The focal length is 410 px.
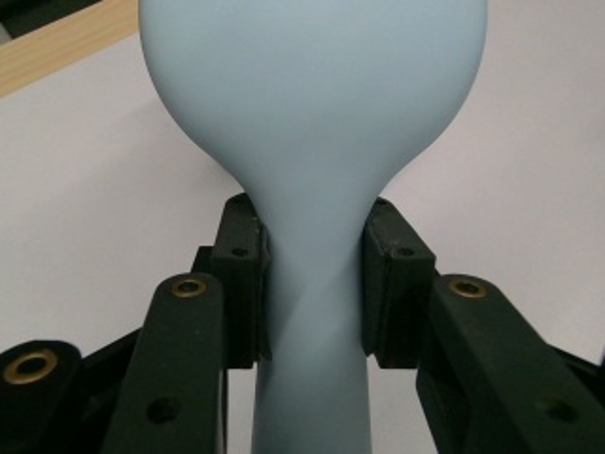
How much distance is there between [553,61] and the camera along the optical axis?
1.123 ft

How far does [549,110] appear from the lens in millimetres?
313

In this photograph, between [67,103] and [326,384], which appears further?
[67,103]

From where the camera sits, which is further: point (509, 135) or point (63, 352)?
point (509, 135)

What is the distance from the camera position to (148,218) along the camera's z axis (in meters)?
0.251

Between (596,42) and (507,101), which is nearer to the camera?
(507,101)

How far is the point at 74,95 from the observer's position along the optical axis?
0.992 feet

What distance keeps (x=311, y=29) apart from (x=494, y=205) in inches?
9.10

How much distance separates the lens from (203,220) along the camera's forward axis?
25.2 cm

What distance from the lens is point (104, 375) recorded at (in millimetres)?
64

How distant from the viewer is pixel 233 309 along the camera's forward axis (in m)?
0.074

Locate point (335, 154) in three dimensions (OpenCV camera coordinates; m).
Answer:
(0.006, -0.013, 0.076)

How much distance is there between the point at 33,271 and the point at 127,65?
7.19 inches

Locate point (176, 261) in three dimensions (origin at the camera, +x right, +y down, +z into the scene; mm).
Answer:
(-74, 21, 237)

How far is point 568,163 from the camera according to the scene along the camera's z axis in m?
0.288

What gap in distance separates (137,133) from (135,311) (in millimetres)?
134

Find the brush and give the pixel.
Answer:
(314, 114)

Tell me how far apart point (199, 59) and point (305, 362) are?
0.205ft
